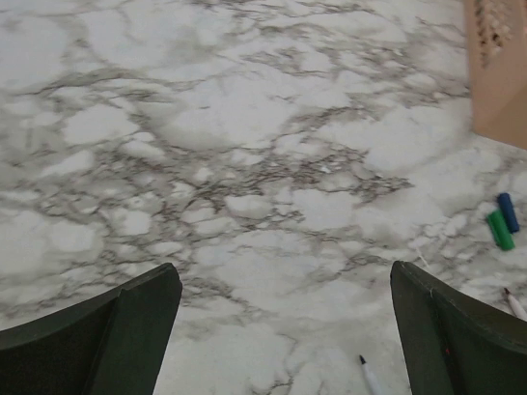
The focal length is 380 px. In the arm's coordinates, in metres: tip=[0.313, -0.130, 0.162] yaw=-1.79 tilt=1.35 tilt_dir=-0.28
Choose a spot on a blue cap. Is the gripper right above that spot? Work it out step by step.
Blue cap: at (509, 211)
Spot straight below the gripper: (245, 337)
Error right in the picture: about 0.257 m
Error up in the picture: about 0.129 m
Picture right, in the arm's axes = (cos(yaw), sin(yaw)) = (cos(-1.79), sin(-1.79)) = (-0.217, -0.976)
Picture up, in the arm's axes = (-sin(yaw), cos(yaw)) = (0.976, -0.217)
Move = error right * picture right + error up * picture up = 0.257 * (-0.217, -0.976) + 0.129 * (0.976, -0.217) = (0.070, -0.279) m
New position = tip + move = (0.313, -0.130) + (0.070, -0.279) = (0.383, -0.409) m
Distance to move = sqrt(0.070^2 + (-0.279)^2) = 0.288 m
Lined up (within 0.02 m)? 0.288 >= 0.02, so no
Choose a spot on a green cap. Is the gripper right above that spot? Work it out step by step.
Green cap: at (501, 231)
Spot straight below the gripper: (245, 337)
Error right in the picture: about 0.242 m
Error up in the picture: about 0.105 m
Picture right, in the arm's axes = (cos(yaw), sin(yaw)) = (cos(-1.79), sin(-1.79)) = (-0.217, -0.976)
Picture up, in the arm's axes = (-sin(yaw), cos(yaw)) = (0.976, -0.217)
Move = error right * picture right + error up * picture up = 0.242 * (-0.217, -0.976) + 0.105 * (0.976, -0.217) = (0.050, -0.259) m
New position = tip + move = (0.313, -0.130) + (0.050, -0.259) = (0.363, -0.389) m
Distance to move = sqrt(0.050^2 + (-0.259)^2) = 0.264 m
Lined up (within 0.02 m)? 0.264 >= 0.02, so no
